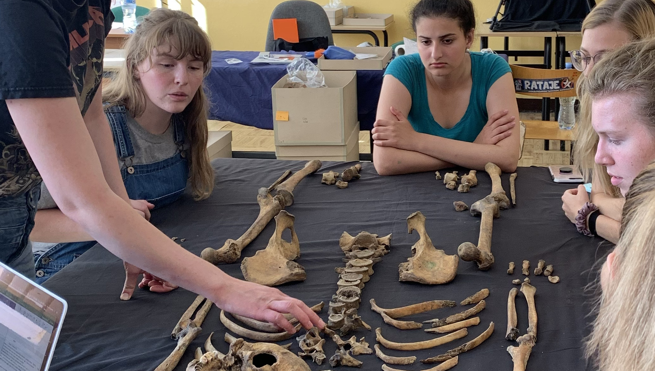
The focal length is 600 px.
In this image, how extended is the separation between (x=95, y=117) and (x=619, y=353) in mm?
1500

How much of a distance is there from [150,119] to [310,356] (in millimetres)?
1334

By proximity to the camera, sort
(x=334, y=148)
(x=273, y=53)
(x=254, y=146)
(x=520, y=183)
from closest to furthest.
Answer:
1. (x=520, y=183)
2. (x=334, y=148)
3. (x=273, y=53)
4. (x=254, y=146)

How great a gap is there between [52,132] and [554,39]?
7164mm

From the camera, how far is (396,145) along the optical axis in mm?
2574

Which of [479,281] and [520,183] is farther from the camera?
[520,183]

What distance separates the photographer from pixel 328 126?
3.72 m

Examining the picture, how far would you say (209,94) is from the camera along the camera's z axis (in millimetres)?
2988

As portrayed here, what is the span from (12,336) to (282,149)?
2898 mm

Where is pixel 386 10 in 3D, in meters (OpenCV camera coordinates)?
(0.78, -2.29, 7.83)

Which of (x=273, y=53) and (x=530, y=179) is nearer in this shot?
(x=530, y=179)

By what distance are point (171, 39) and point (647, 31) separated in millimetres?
1778

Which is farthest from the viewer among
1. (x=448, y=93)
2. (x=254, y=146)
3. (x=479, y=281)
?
(x=254, y=146)

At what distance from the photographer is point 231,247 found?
1.80m

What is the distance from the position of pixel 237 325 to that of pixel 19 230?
2.04ft

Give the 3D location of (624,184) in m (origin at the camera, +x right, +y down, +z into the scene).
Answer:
(0.80, 0.00, 1.61)

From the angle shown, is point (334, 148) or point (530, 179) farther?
point (334, 148)

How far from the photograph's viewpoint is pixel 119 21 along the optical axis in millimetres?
6273

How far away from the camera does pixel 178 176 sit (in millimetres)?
2357

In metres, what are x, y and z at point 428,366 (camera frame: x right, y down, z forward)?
(0.22, 0.39, 1.28)

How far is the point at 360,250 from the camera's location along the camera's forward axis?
180 centimetres

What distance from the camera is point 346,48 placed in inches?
211

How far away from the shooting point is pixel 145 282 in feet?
5.39
